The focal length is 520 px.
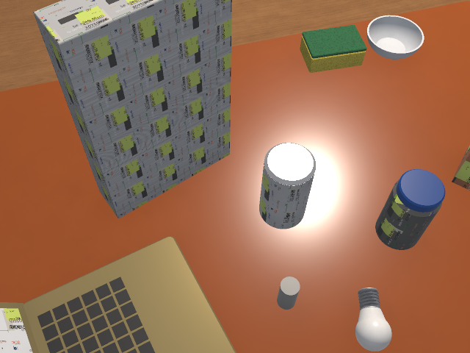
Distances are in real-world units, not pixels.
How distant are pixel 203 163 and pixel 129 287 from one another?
21.3 cm

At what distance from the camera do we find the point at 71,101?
1.886 ft

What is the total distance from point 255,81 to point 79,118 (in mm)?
390

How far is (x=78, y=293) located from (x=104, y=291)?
0.108ft

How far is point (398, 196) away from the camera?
0.648 metres

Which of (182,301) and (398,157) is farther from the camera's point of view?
(398,157)

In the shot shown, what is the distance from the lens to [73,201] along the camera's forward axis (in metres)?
0.759

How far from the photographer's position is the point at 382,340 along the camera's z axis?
0.617m

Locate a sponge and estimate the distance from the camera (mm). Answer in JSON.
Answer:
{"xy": [332, 48], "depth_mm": 890}

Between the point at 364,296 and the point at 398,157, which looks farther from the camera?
the point at 398,157

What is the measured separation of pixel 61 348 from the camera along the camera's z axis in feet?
2.065

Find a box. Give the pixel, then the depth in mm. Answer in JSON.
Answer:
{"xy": [143, 89], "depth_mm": 587}

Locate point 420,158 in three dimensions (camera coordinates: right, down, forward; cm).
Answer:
(29.0, -2.8, 81.4)

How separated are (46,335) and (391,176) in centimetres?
53.2

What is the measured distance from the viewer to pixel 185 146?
720mm

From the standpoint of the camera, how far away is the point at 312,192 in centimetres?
77.6

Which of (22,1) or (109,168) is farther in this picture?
(22,1)

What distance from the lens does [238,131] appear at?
83.8 cm

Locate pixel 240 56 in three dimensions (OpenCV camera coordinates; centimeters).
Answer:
(1.0, -21.4, 93.3)
